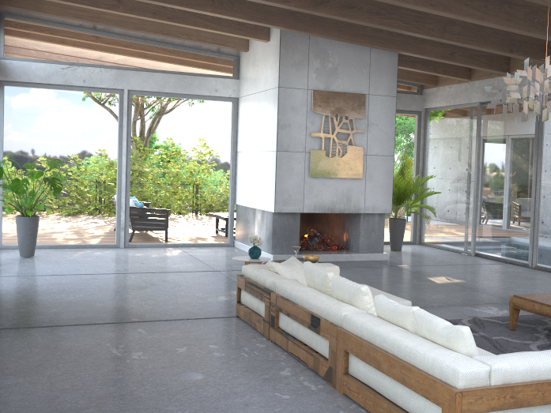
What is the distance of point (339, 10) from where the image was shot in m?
8.95

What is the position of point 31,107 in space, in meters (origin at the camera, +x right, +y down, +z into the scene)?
(-3.92, -1.61, 11.51)

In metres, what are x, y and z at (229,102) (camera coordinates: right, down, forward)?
(-0.82, -1.87, 12.60)

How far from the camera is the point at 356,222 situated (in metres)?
11.5

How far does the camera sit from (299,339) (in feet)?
17.8

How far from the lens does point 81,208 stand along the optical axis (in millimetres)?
11877

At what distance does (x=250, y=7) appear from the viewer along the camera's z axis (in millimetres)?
9772

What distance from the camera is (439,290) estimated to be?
28.5 ft

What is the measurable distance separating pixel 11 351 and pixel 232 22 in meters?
6.75

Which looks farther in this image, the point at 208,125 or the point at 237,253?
the point at 208,125

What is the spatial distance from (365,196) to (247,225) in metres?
2.19

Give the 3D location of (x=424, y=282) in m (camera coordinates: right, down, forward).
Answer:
(1.98, 1.01, 9.28)

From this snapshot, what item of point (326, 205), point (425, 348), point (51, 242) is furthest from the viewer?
point (51, 242)

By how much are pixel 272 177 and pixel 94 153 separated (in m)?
3.18

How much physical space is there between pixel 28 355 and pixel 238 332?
69.3 inches

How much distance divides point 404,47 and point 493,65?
5.50ft

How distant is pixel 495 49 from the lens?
32.1 ft

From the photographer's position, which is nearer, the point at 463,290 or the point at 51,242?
the point at 463,290

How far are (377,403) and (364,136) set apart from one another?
7444 mm

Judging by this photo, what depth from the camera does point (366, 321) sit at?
174 inches

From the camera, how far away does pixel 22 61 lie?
11380 millimetres

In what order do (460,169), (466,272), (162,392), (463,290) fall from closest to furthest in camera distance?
1. (162,392)
2. (463,290)
3. (466,272)
4. (460,169)
